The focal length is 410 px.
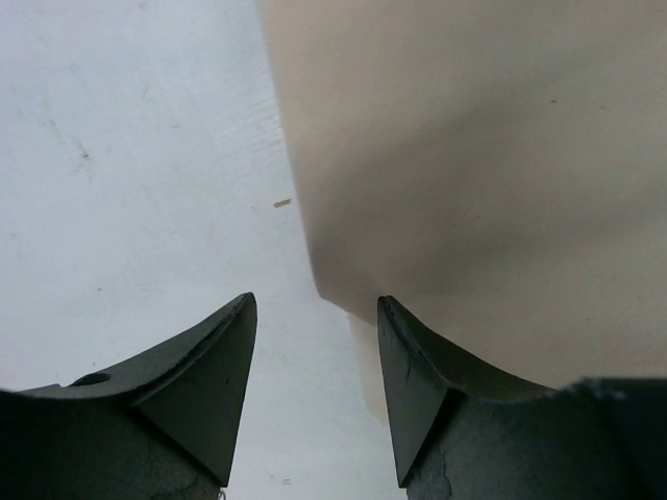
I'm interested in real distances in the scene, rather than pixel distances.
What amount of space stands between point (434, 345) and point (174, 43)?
7.52 inches

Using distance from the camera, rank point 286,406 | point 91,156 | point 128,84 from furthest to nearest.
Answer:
1. point 286,406
2. point 91,156
3. point 128,84

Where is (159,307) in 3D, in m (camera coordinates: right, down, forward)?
(-0.116, 0.036, 0.276)

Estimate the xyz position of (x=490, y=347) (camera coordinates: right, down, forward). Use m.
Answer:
(0.065, 0.038, 0.166)

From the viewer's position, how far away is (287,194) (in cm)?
21.9

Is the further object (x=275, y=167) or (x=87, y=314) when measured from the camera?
(x=87, y=314)

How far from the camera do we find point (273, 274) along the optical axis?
0.243 metres

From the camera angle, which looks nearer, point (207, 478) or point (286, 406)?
point (207, 478)

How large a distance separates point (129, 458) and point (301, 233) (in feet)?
0.566

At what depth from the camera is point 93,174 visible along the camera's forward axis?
24.3cm

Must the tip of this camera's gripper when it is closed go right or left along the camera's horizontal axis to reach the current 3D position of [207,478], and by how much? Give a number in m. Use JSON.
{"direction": "left", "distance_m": 0.024}

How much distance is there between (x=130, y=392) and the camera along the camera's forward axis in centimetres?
6.1

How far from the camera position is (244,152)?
21.5 cm

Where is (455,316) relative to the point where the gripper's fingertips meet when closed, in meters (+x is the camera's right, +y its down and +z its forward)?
(0.056, 0.008, 0.017)

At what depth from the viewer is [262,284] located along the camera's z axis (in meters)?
0.248

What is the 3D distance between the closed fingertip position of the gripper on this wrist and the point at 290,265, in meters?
0.091

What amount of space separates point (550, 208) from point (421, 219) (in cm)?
4.5

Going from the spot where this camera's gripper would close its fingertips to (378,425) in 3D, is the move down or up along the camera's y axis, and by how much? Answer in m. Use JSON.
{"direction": "down", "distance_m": 0.098}

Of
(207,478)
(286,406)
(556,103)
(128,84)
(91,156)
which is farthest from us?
(286,406)

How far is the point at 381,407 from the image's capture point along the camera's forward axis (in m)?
0.267

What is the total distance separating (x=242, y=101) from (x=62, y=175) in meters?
0.132

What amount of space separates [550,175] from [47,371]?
15.37 inches

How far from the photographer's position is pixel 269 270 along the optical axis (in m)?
0.242

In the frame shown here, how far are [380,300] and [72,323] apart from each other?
26.8 cm

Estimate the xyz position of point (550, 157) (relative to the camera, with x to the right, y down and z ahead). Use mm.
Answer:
(73, -32, 136)

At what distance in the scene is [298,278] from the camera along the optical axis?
0.788ft

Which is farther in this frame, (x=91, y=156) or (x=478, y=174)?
(x=91, y=156)
